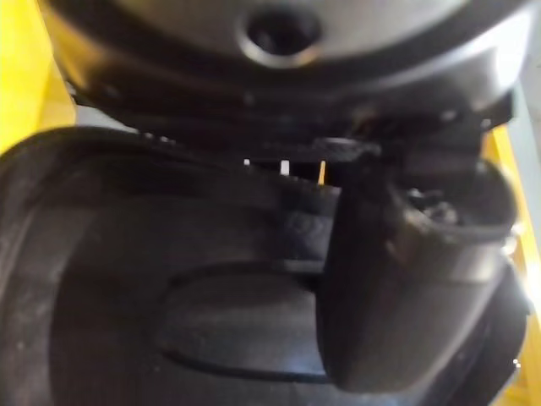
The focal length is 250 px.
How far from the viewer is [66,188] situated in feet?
0.243

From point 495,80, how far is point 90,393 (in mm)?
140

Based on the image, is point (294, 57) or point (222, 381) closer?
point (294, 57)

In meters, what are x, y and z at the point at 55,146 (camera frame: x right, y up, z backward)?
(-0.061, 0.019, -0.068)

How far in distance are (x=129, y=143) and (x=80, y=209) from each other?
0.027 metres

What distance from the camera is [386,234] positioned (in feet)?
0.166

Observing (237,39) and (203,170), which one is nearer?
(237,39)

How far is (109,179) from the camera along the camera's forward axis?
7.8 cm

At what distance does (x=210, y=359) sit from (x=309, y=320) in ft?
0.133

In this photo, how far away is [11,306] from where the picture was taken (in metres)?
0.072

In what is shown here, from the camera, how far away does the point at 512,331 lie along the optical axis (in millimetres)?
125

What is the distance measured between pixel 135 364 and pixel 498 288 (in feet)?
0.526

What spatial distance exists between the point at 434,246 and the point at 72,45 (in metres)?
0.072

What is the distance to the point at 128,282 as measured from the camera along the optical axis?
88 mm

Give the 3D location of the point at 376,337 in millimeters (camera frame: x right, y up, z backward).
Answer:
(23, -29, -60)

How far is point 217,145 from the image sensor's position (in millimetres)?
60

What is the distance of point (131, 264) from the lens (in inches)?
3.43

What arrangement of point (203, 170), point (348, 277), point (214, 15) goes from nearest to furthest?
point (214, 15), point (348, 277), point (203, 170)

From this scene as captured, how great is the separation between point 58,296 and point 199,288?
0.044m

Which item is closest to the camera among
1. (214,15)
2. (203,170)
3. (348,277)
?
(214,15)

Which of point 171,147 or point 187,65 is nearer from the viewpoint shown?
point 187,65

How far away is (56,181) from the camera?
72 mm

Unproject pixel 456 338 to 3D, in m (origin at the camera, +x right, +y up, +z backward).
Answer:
(0.040, -0.027, -0.057)
